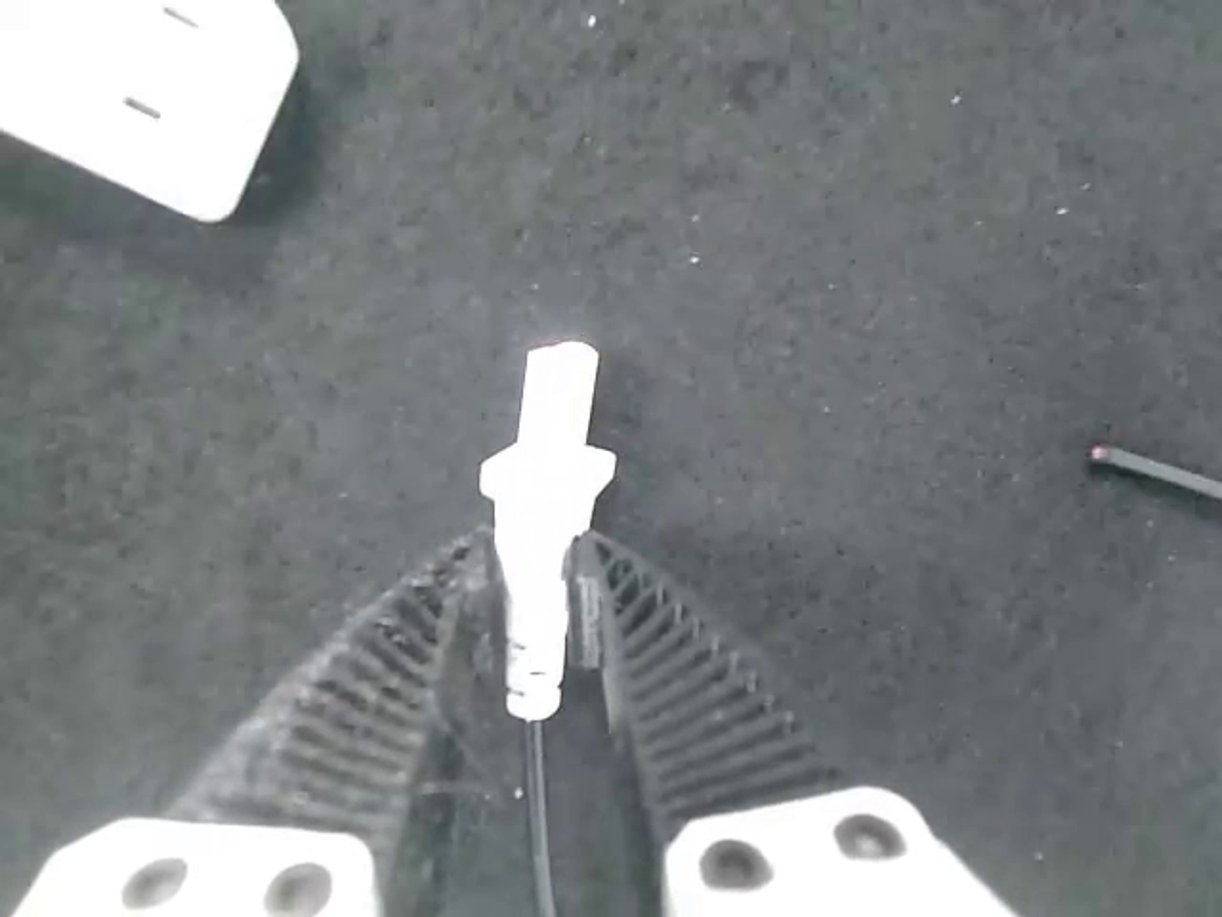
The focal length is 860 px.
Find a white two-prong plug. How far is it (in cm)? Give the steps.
Pixel: (550, 449)
Edges: (508, 637), (578, 342)
Size in pixels = sqrt((578 - 508)**2 + (637 - 342)**2) = 303 px
True size ~ 4.3 cm
Distance = focal length * true size / size in pixels = 860 * 4.3 / 303 = 12.2 cm
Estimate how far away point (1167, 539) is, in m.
0.142
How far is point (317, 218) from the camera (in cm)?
12.5
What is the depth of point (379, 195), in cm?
12.5
